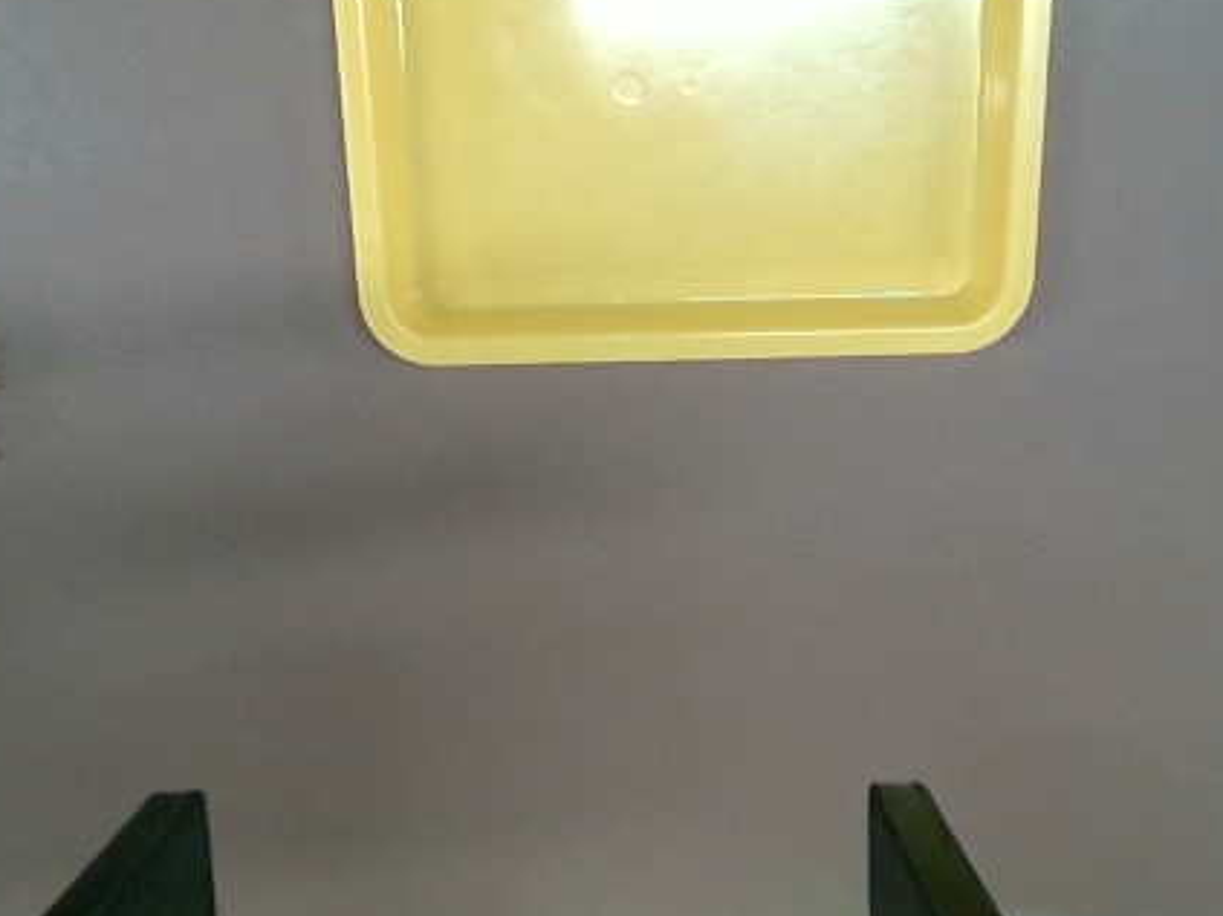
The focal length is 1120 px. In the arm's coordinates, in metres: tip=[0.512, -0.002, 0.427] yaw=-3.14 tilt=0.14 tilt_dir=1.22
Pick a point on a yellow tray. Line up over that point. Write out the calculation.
Yellow tray: pixel (695, 50)
Going straight down, the gripper lands at: (625, 313)
Offset right in the image ≈ 0.034 m
Offset up in the image ≈ 0.129 m
Image right, in the arm's axes = (cos(yaw), sin(yaw)) = (cos(-3.14), sin(-3.14)) = (-1.000, -0.002)
Image up, in the arm's axes = (-sin(yaw), cos(yaw)) = (0.002, -1.000)
Move = offset right × image right + offset up × image up = 0.034 × (-1.000, -0.002) + 0.129 × (0.002, -1.000) = (-0.034, -0.129) m
Target = tip + move = (0.512, -0.002) + (-0.034, -0.129) = (0.478, -0.131) m
Distance to move = √((-0.034)² + (-0.129)²) = 0.133 m
Lined up to begin with (within 0.02 m)? 0.133 ≥ 0.02, so no
